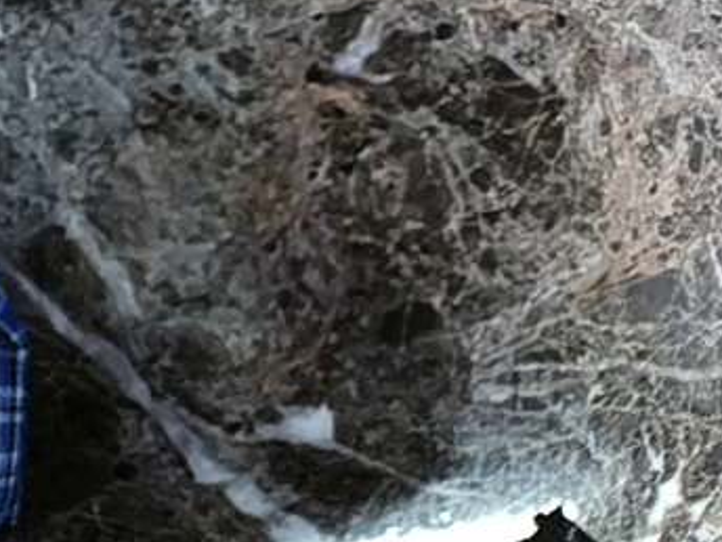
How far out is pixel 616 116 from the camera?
0.11 m

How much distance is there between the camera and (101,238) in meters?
0.09

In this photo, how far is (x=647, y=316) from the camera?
0.12m

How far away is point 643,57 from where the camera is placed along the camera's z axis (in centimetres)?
11.3

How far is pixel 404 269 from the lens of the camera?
10.6 centimetres

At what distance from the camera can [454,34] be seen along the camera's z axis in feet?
0.33

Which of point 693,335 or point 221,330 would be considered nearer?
point 221,330

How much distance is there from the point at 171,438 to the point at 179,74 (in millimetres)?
51

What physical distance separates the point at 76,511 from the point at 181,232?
0.148ft

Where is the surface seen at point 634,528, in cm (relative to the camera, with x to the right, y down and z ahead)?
(5.5, 5.2, 13.3)

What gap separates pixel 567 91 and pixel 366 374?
0.05 m

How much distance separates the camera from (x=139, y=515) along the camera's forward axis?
100 millimetres

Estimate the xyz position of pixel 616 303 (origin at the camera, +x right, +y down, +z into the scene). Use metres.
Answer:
(0.044, 0.006, 0.120)

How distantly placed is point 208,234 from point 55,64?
31 millimetres

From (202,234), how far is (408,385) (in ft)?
0.13

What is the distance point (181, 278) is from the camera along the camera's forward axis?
0.314 feet

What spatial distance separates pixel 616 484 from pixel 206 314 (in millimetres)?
84

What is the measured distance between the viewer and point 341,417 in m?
0.11

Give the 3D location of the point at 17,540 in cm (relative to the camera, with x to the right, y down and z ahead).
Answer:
(-4.6, 3.9, 8.8)

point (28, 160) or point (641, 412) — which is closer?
point (28, 160)
